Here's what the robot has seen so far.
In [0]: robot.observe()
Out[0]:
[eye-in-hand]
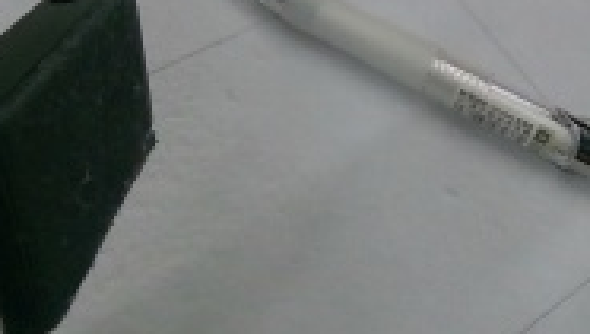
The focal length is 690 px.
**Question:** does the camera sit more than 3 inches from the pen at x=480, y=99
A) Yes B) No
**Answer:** A

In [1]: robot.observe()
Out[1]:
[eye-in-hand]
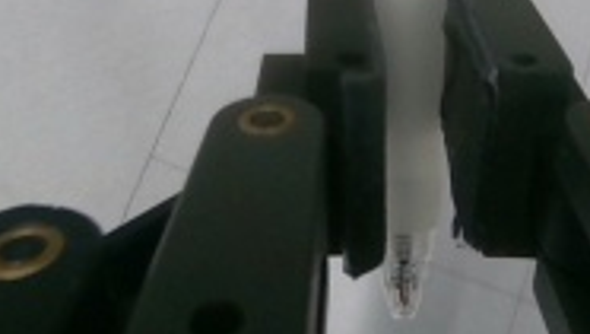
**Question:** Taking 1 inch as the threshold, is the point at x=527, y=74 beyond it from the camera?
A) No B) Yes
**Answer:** B

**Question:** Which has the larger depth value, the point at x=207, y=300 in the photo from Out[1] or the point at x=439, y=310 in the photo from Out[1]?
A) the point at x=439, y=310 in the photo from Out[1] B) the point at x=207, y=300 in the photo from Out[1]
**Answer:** A

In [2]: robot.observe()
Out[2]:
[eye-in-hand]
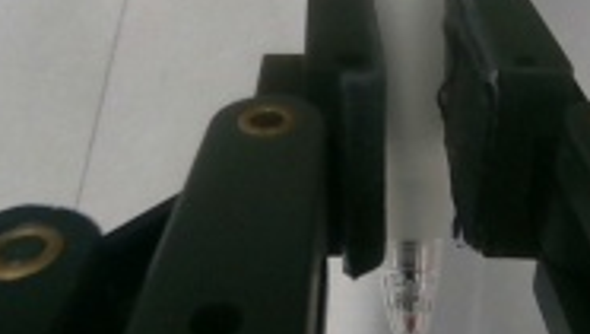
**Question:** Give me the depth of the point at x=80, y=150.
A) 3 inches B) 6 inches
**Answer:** B

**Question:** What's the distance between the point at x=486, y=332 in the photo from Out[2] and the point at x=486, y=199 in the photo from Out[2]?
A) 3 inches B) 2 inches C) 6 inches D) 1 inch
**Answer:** A

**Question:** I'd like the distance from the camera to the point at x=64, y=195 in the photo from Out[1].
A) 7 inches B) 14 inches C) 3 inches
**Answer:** A

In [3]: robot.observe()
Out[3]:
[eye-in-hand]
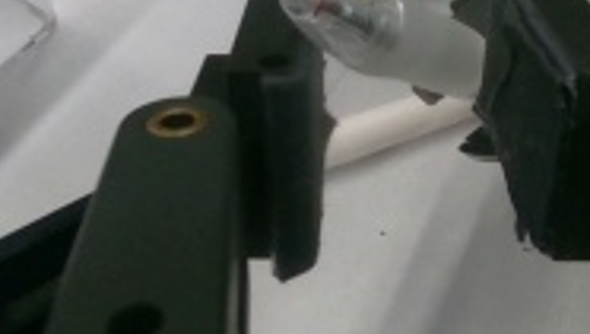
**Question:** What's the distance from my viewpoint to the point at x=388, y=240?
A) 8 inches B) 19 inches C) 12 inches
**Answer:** A

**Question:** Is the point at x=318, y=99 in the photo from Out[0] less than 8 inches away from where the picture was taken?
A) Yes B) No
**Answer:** A

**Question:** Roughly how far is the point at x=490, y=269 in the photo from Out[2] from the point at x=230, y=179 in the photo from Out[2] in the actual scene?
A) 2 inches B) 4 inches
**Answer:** B

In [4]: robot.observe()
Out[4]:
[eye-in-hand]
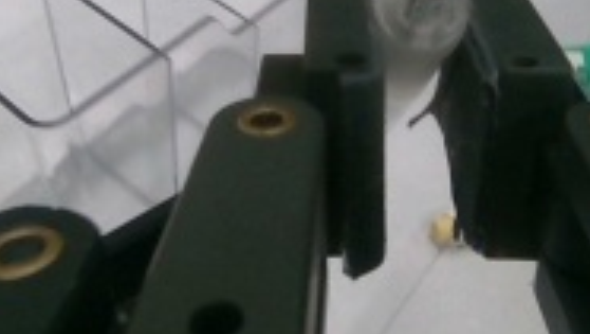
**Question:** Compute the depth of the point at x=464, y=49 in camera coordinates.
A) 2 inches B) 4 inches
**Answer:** B

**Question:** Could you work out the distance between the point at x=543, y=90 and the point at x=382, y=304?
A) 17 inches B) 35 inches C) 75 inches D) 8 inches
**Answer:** D

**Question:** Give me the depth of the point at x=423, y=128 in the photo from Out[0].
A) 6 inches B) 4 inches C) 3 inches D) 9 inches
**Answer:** A

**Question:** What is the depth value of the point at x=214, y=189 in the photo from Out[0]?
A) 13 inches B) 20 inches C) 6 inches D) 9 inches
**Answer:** C

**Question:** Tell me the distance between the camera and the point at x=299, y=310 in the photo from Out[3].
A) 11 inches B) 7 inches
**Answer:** B

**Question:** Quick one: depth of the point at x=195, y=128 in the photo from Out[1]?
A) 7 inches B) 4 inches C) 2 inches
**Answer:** A

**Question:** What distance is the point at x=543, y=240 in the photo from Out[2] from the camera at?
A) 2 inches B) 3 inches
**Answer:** B

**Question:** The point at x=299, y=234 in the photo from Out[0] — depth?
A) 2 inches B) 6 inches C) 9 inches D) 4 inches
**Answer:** B

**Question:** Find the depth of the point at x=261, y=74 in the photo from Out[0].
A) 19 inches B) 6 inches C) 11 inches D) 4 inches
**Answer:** B

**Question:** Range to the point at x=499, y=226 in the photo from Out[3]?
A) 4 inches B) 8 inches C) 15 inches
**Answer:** B

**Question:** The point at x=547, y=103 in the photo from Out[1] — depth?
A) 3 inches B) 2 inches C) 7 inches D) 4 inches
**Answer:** A

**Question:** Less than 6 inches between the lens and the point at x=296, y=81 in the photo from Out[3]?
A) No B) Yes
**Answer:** B

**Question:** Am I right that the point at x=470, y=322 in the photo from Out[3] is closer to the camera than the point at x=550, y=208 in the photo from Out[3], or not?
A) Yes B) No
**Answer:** B

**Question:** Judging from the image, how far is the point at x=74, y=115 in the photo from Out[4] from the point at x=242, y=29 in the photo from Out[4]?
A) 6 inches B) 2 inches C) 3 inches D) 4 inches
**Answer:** C

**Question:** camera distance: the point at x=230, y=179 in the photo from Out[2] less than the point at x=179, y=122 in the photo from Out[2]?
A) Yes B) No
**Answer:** A

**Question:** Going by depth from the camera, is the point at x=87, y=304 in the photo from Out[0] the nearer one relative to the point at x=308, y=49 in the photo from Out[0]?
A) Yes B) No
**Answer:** A

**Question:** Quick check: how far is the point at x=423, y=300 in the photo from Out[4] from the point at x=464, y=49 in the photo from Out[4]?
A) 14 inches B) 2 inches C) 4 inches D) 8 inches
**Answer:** D

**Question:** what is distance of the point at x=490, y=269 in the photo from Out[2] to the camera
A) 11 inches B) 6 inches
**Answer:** B

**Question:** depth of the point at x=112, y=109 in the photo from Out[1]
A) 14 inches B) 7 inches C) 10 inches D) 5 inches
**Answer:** B

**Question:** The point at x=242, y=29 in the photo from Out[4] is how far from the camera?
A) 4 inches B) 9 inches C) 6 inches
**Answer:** B

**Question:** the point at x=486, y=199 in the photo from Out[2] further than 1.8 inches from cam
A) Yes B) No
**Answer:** A

